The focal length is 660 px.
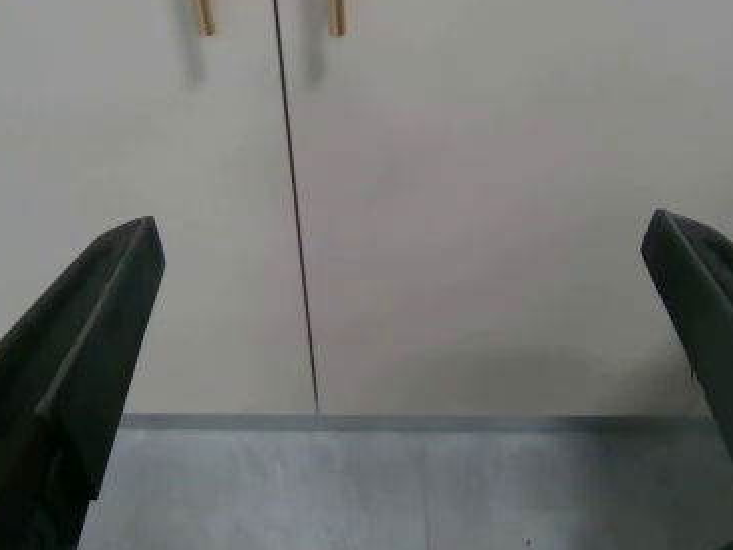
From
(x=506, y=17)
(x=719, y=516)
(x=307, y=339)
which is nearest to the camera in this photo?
(x=506, y=17)

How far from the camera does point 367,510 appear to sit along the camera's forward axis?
789 mm

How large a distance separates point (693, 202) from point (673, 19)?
0.544 ft

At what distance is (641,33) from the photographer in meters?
0.43

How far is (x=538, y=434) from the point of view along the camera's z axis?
85.3cm

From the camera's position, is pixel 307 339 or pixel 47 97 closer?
pixel 47 97

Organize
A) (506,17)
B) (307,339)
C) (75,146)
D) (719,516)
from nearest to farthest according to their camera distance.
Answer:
1. (506,17)
2. (75,146)
3. (307,339)
4. (719,516)

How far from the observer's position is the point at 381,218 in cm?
54.2

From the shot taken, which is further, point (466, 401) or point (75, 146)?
point (466, 401)

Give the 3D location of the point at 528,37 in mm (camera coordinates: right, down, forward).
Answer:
(107, -157, 433)

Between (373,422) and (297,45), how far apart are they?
538 millimetres

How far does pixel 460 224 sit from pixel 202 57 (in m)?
0.24

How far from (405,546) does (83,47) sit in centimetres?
61.5

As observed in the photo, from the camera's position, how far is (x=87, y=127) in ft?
1.56

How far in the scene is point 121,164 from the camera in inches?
19.69

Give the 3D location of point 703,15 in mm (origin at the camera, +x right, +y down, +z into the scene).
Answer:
(219, -169, 424)

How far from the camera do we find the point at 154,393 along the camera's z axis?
71.1cm

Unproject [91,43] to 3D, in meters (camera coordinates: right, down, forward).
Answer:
(-0.183, -0.154, 0.431)

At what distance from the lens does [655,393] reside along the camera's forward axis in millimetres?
720

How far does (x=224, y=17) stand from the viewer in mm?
421

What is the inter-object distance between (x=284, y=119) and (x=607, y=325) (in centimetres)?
37.1

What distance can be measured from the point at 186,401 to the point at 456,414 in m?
0.30

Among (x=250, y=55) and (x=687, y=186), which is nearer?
(x=250, y=55)
